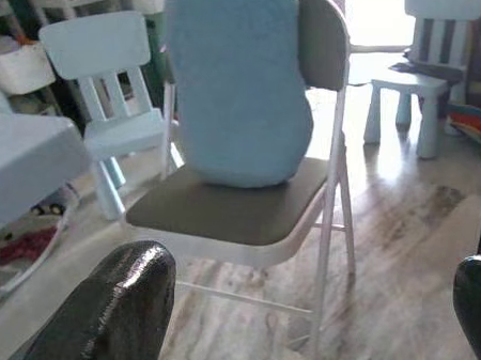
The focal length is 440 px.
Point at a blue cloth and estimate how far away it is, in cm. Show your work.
Pixel: (232, 32)
Opposite edges: (177, 90), (300, 75)
Size in the image = √((300 − 177)² + (90 − 75)²) = 124 px
Actual size ≈ 26.0 cm
Distance from the camera = focal length × actual size / size in the image = 440 × 26.0 / 124 = 92.3 cm
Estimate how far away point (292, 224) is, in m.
0.80
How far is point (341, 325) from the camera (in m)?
1.12
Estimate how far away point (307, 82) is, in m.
0.89
